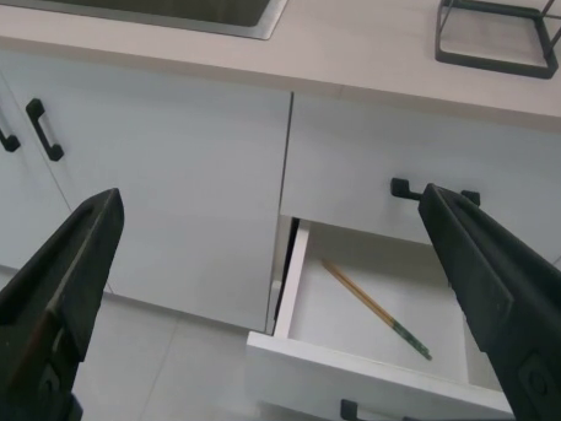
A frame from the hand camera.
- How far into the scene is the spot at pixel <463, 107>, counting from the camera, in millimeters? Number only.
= 371
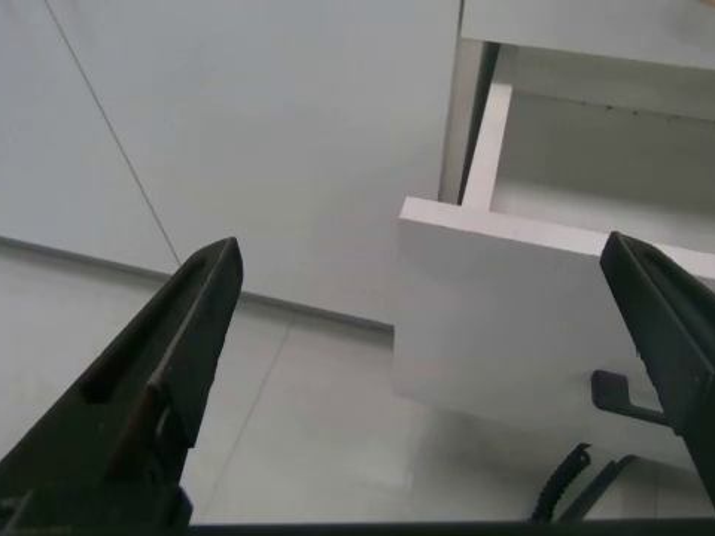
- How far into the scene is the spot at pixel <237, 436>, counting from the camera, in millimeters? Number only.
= 669
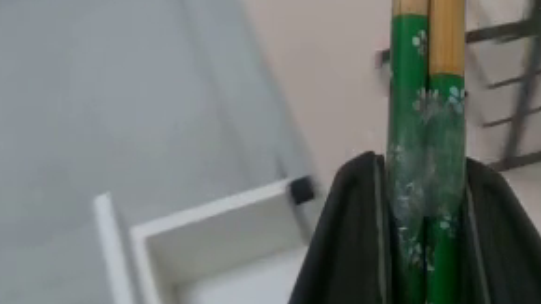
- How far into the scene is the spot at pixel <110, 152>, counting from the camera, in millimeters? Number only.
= 1418
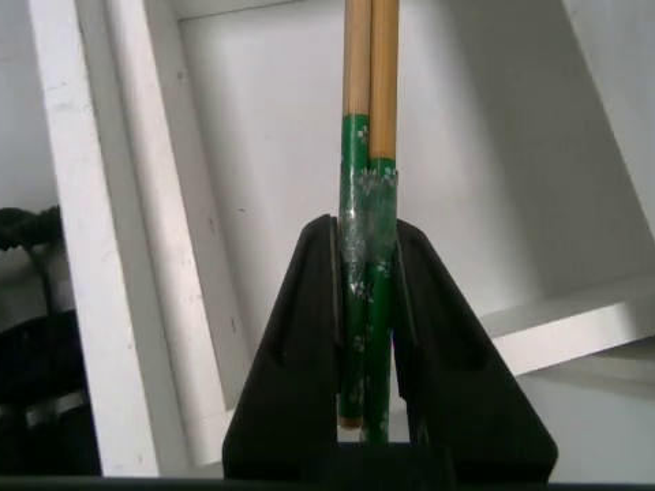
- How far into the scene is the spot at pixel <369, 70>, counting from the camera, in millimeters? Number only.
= 117
